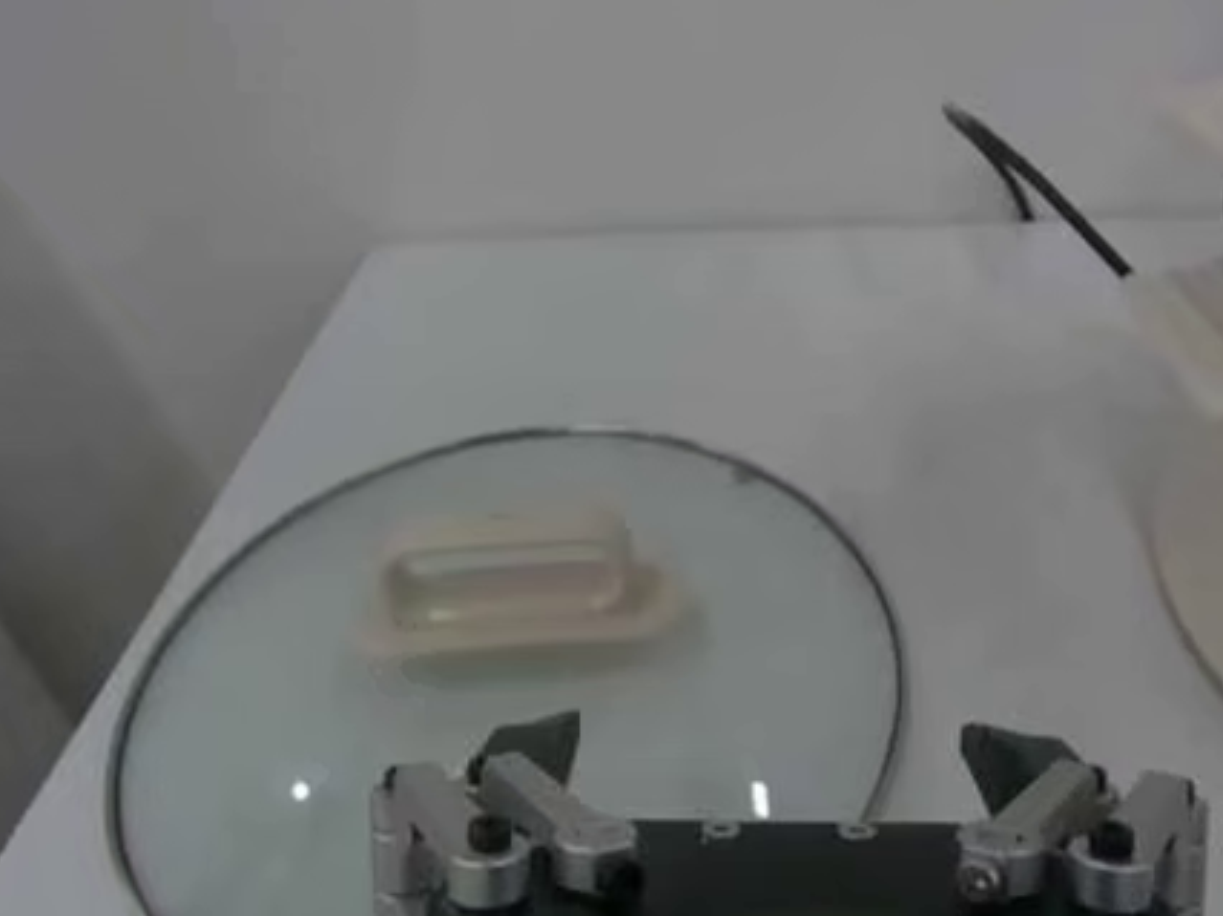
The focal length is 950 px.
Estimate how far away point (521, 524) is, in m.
0.322
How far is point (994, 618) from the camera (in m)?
0.368
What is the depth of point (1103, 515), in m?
0.412
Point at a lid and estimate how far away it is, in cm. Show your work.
Location: (739, 702)
Endpoints: (125, 874), (845, 537)
Apparent size = √((845 - 125)² + (874 - 537)²) = 795 px
Physical size ≈ 27.8 cm
Distance from the camera = focal length × physical size / apparent size = 950 × 27.8 / 795 = 33.2 cm
